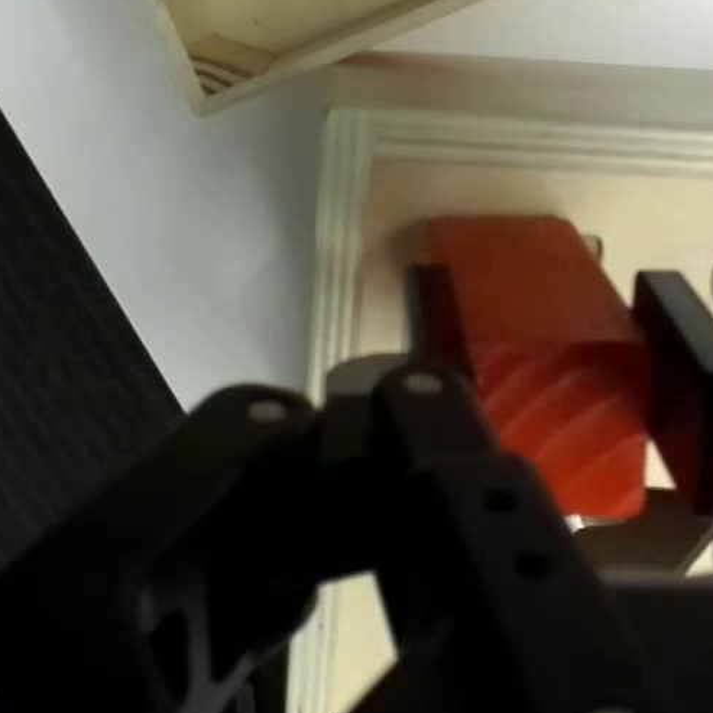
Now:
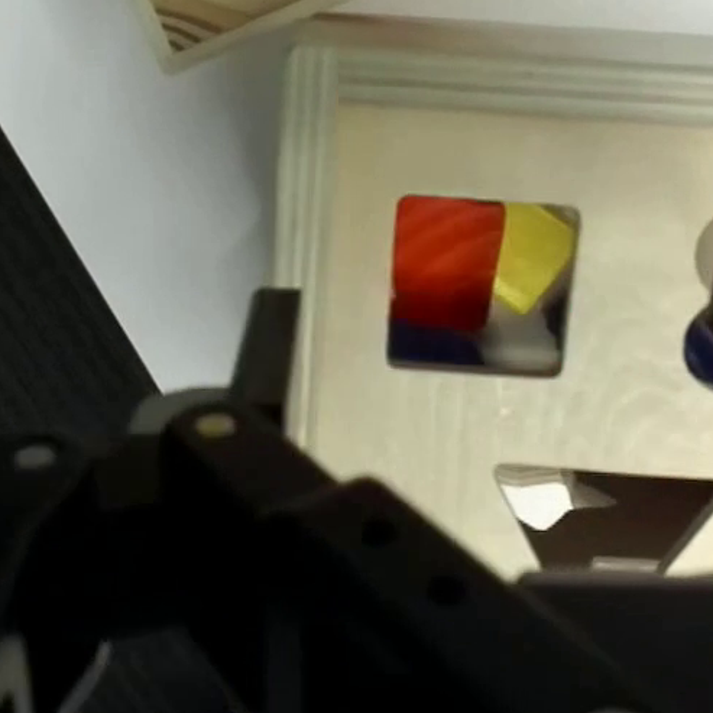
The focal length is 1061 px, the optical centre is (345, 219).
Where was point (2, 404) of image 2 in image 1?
[5, 410]
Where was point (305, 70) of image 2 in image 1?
[342, 130]
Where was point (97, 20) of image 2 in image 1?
[125, 57]
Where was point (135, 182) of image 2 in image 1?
[161, 213]
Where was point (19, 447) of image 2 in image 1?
on the gripper
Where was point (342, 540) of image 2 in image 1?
on the gripper
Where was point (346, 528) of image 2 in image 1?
on the gripper
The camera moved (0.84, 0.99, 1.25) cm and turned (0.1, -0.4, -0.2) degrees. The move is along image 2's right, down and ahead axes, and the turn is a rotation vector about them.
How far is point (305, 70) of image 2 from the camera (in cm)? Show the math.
Match in image 1: (342, 130)
Lens distortion: small
With the camera's turn undone = (342, 130) rotated by (-0.1, 0.4, 0.2) degrees = (350, 132)
Parallax in y = 132 − 70 = 62 px
Pixels from centre = 132 − 219 = -87 px
Depth = (focal length × move down − pixels from centre × move ahead) / parallax = (1061 × 0.99 − (-87) × 1.25) / 62 = (1050.39 − (-108.75)) / 62 = 1159.14 / 62 = 18.7 cm
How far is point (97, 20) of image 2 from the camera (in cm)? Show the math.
Match in image 1: (125, 57)
Lens distortion: small
With the camera's turn undone = (125, 57) rotated by (-0.1, 0.4, 0.2) degrees = (133, 58)
Parallax in y = 58 − 20 = 38 px
Pixels from centre = 58 − 219 = -161 px
Depth = (focal length × move down − pixels from centre × move ahead) / parallax = (1061 × 0.99 − (-161) × 1.25) / 38 = (1050.39 − (-201.25)) / 38 = 1251.64 / 38 = 32.9 cm
